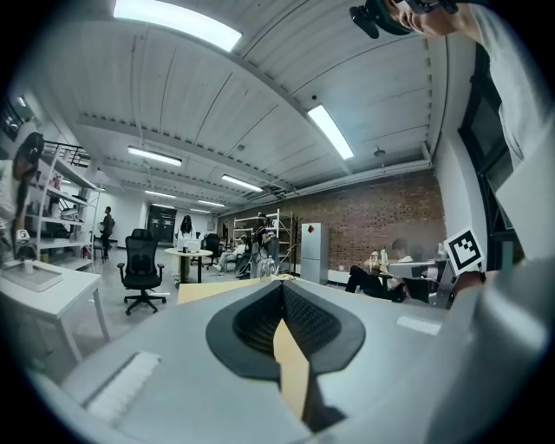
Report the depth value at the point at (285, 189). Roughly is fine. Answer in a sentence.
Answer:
In this image, the depth of the point at (285, 189) is roughly 386cm.
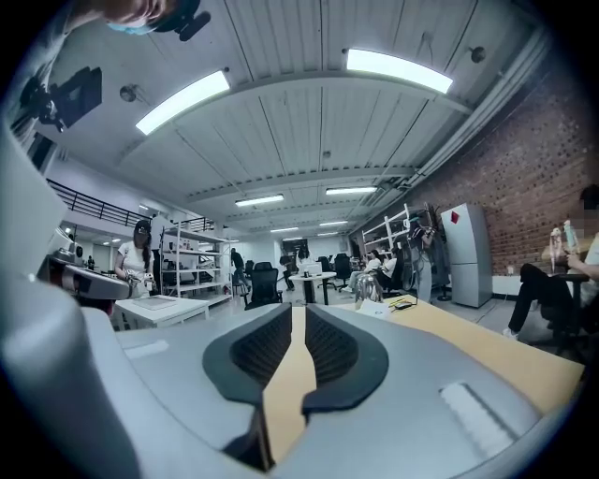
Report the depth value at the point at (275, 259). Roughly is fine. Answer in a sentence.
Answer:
In this image, the depth of the point at (275, 259) is roughly 497cm.
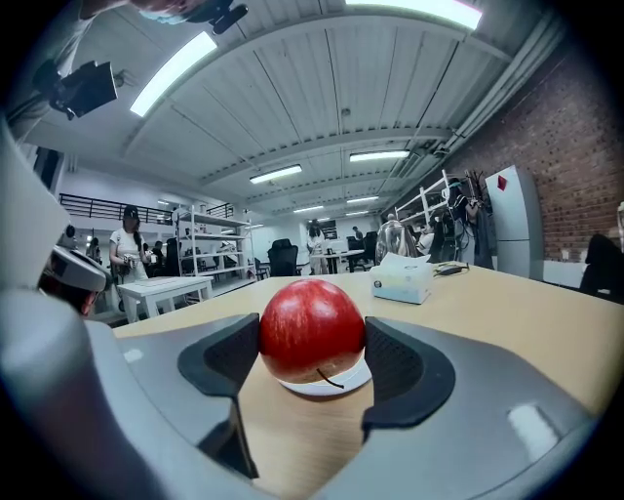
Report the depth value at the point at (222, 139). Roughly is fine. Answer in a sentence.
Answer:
In this image, the depth of the point at (222, 139) is roughly 186cm.
